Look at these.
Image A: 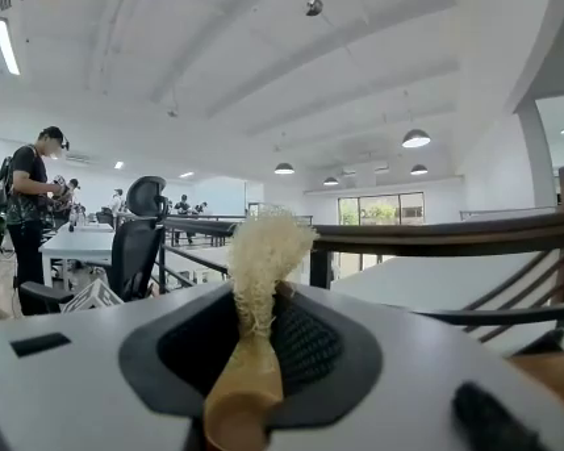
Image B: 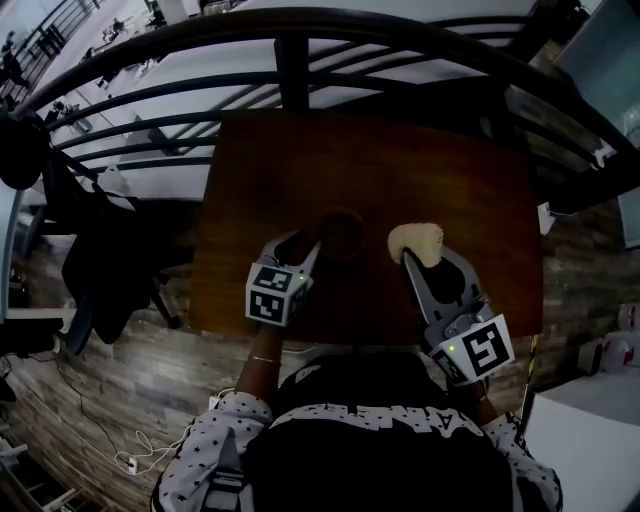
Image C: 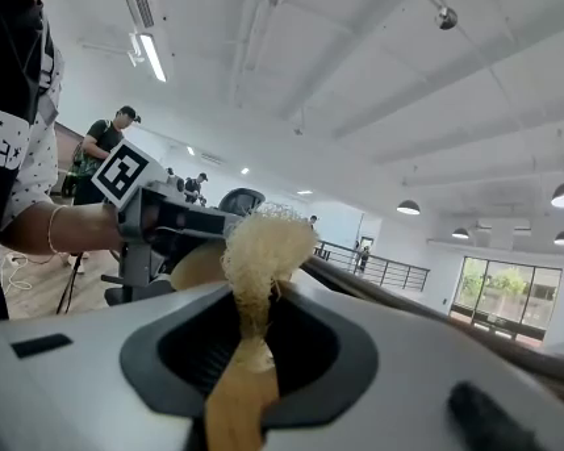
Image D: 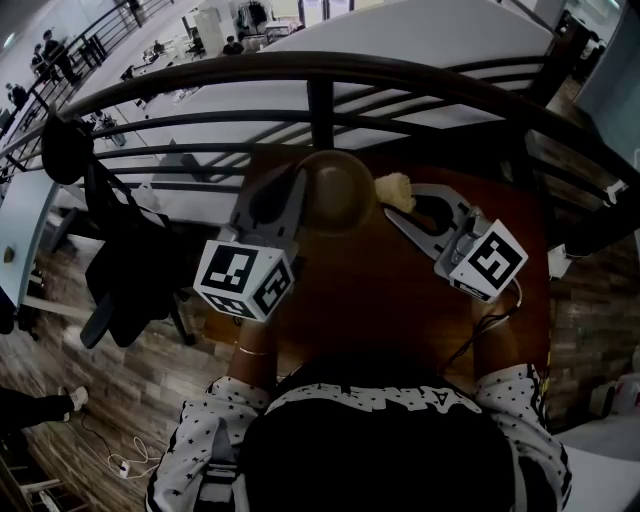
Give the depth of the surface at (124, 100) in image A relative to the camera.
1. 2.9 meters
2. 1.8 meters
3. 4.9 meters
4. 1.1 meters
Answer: 1
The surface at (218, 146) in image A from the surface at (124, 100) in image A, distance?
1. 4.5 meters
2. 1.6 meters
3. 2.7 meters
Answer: 3
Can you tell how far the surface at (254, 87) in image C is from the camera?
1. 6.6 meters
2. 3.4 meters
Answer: 2
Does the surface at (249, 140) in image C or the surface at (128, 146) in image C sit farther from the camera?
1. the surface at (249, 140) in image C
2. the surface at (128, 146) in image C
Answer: 1
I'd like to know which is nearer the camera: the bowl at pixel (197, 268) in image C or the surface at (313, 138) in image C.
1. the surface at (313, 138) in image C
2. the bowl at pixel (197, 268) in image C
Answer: 2
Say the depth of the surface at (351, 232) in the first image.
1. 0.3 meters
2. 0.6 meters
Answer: 2
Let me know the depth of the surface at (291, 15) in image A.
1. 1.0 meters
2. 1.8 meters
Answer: 2
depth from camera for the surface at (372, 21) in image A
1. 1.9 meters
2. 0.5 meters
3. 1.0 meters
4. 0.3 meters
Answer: 1
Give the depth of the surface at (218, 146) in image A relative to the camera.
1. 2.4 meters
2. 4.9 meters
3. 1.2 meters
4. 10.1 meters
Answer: 2
